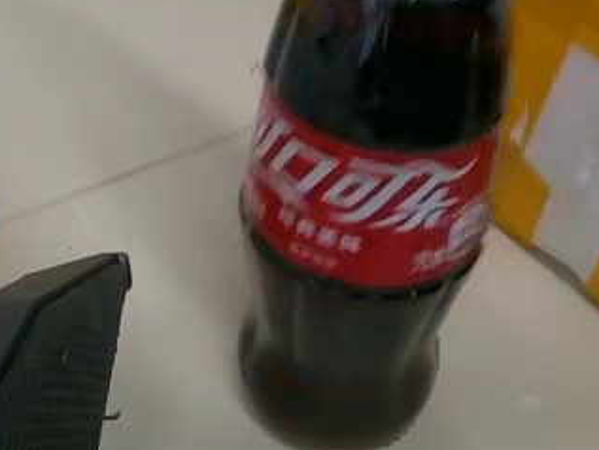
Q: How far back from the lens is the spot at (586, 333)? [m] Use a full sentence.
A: The spot at (586, 333) is at a depth of 0.242 m.
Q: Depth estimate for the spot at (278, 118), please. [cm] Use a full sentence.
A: Along the camera's viewing axis, the spot at (278, 118) is 14.5 cm out.
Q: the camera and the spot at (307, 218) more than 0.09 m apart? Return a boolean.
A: True
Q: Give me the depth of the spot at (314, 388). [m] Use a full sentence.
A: The z-distance from the camera to the spot at (314, 388) is 0.190 m.
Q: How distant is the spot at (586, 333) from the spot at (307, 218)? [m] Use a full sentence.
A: In the real scene, the spot at (307, 218) and the spot at (586, 333) are separated by 0.135 m, point to point.
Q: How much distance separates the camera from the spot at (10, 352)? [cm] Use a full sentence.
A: The distance between the lens and the spot at (10, 352) is 7.1 cm.
